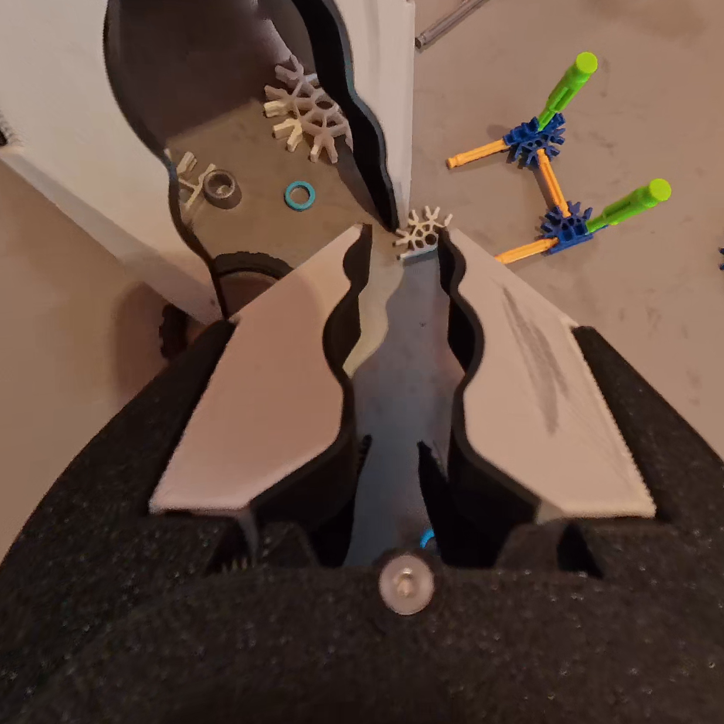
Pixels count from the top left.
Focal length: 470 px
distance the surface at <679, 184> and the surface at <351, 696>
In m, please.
0.187
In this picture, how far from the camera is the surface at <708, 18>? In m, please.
0.157
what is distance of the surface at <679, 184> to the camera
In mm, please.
156
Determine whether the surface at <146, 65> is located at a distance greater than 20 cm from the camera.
No.
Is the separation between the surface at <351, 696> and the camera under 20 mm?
No.
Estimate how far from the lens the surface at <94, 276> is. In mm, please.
145
